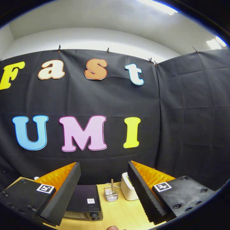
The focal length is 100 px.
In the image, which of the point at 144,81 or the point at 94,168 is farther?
the point at 144,81

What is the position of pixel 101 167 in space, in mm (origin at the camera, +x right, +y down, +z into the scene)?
(-112, 536, 825)

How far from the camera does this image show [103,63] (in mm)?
953

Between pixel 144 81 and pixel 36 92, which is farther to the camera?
pixel 144 81

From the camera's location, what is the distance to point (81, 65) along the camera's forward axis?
87.2cm

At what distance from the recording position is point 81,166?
0.771 m

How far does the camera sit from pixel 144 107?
1048mm

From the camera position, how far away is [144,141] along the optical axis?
3.285 ft

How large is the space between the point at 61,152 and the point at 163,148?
101.3cm

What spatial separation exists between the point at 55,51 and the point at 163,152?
1.716 meters

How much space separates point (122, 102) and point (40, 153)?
915mm

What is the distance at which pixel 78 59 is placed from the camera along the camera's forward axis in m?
0.864

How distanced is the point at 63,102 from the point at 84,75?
0.347 metres

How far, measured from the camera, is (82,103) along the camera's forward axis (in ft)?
2.737

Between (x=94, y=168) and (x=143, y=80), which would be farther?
(x=143, y=80)

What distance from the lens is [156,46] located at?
136.7 cm

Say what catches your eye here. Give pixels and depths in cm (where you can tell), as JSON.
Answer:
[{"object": "white rounded appliance", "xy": [128, 186], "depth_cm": 44.9}, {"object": "wooden table", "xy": [121, 214]}, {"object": "black toaster oven", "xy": [85, 203]}]

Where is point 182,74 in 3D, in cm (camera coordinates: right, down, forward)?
(74.1, -50.0, 87.0)
